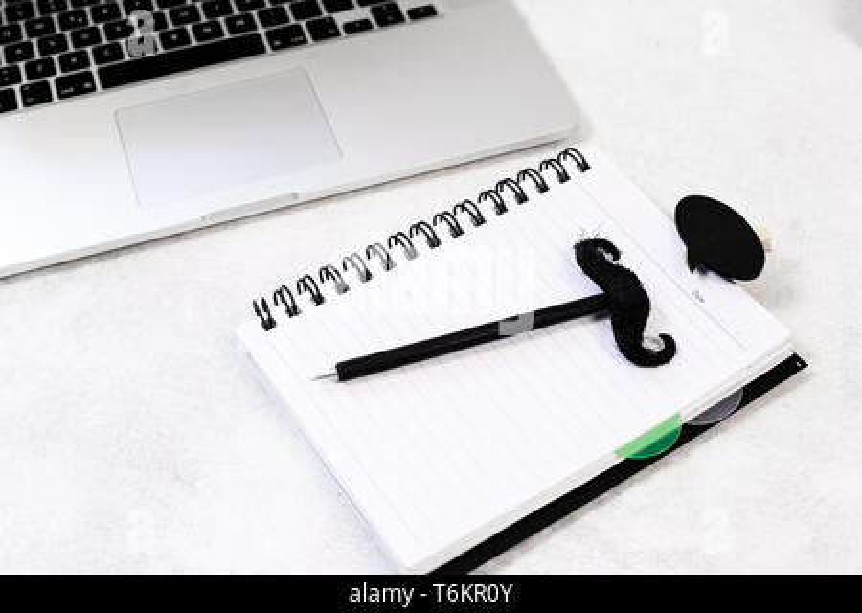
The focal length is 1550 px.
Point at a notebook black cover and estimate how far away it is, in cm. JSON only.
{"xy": [606, 481], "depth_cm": 67.9}
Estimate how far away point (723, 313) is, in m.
0.705
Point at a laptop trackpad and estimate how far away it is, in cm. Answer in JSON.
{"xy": [225, 138], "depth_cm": 77.8}
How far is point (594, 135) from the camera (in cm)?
80.7
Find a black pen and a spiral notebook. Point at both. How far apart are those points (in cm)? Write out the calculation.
Black pen: at (468, 340), depth ≈ 69.5 cm
Spiral notebook: at (504, 389), depth ≈ 68.7 cm
Difference across the image ≈ 2.7 cm
Depth difference = 69.5 - 68.7 = 0.8 cm
Total distance = √(difference across the image² + depth difference²) = √(2.7² + 0.8²) = 2.8 cm
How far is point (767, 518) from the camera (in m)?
0.675
